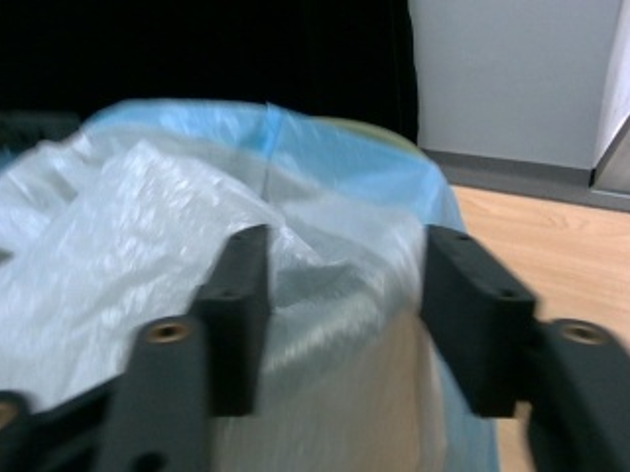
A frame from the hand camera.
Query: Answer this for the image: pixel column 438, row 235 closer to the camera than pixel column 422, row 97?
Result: Yes
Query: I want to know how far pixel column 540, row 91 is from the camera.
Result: 1.62m
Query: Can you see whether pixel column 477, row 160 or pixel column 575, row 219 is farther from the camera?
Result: Pixel column 477, row 160
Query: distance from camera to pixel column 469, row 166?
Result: 1.87m
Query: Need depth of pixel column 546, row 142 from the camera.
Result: 1.69m
